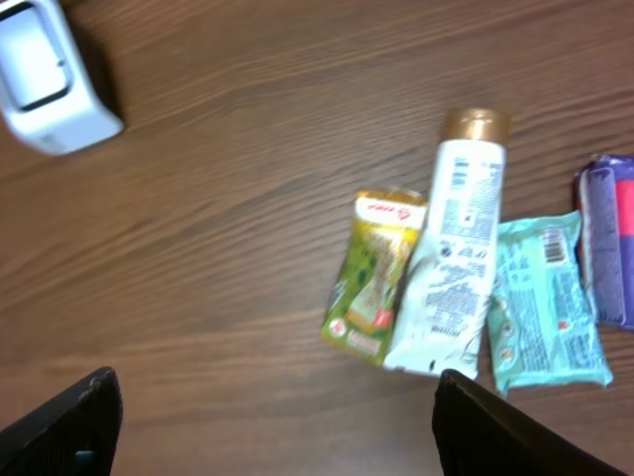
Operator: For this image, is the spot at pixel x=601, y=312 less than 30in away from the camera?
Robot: yes
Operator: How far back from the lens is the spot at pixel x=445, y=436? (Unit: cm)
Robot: approx. 9cm
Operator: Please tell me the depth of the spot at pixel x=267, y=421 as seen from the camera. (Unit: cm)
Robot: approx. 39cm
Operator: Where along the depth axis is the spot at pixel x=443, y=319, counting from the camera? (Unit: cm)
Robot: approx. 34cm
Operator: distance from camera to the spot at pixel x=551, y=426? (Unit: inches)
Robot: approx. 14in
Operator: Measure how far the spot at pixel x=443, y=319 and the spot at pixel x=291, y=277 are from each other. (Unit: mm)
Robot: approx. 133mm
